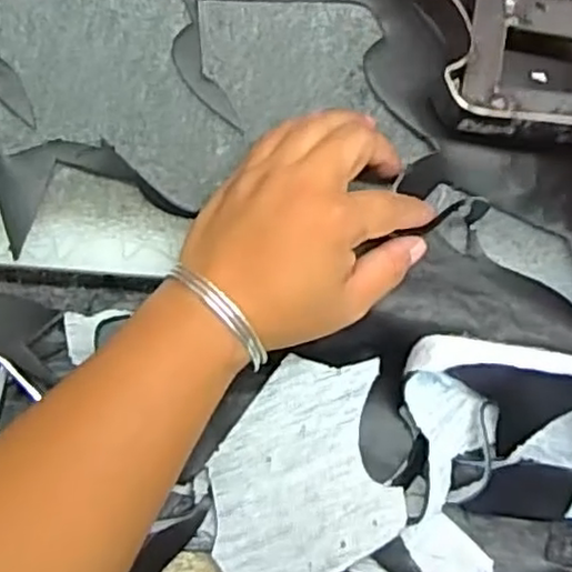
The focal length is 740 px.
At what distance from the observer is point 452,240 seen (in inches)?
16.26

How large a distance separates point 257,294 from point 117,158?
0.109m

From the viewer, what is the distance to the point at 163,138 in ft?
1.278

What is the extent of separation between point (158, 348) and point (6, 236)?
0.110 m

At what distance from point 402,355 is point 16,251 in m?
0.208

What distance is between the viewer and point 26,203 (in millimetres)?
376

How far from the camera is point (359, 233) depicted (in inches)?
13.69

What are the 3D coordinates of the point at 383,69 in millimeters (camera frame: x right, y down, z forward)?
(54, -121, 411)

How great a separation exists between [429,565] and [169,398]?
0.585 feet

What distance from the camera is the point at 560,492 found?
40.1cm

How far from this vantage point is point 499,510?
1.345ft

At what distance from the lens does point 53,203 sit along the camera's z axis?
0.377m

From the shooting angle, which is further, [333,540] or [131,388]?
[333,540]

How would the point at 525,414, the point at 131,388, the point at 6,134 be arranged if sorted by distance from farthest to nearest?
1. the point at 525,414
2. the point at 6,134
3. the point at 131,388

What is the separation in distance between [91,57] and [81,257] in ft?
0.352

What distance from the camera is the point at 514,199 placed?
0.419 m

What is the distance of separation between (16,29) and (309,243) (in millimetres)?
195

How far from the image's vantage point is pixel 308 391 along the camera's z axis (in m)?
0.404

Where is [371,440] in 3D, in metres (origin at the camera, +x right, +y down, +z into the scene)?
(0.046, 0.084, 0.405)

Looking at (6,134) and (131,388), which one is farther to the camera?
(6,134)

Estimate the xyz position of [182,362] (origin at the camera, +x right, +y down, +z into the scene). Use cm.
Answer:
(-4.6, 3.4, 32.9)

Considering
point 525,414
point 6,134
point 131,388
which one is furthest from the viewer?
point 525,414
